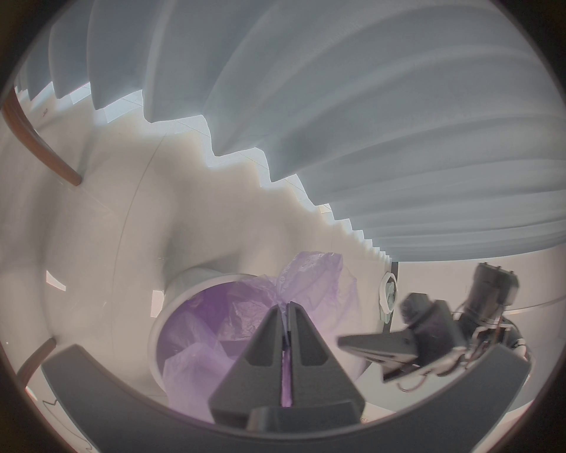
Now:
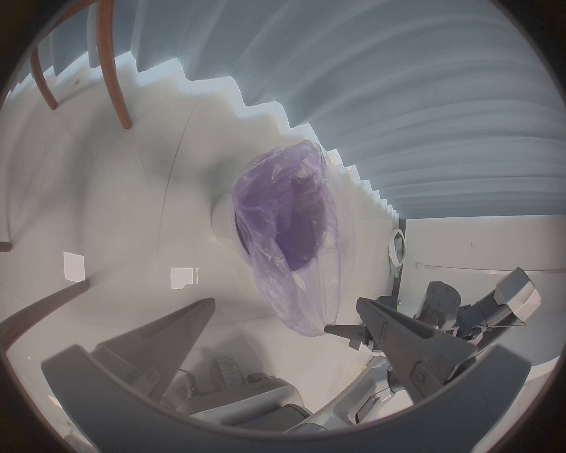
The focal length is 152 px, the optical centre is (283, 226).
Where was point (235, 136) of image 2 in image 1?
[200, 195]
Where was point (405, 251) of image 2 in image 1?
[397, 295]
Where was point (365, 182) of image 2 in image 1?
[358, 232]
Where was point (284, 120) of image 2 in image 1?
[265, 170]
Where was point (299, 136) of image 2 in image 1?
[283, 190]
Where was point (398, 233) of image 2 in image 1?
[390, 277]
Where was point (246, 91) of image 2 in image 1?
[215, 138]
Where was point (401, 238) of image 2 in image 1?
[393, 282]
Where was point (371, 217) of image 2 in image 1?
[362, 268]
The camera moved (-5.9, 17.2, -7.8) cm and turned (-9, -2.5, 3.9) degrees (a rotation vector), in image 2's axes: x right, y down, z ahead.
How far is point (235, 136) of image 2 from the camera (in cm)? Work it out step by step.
In image 1: (200, 195)
Lens distortion: too large to triangulate
Depth by eye ≈ 45.2 cm
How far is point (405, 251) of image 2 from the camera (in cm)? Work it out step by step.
In image 1: (397, 295)
Lens distortion: too large to triangulate
Depth by eye ≈ 151.4 cm
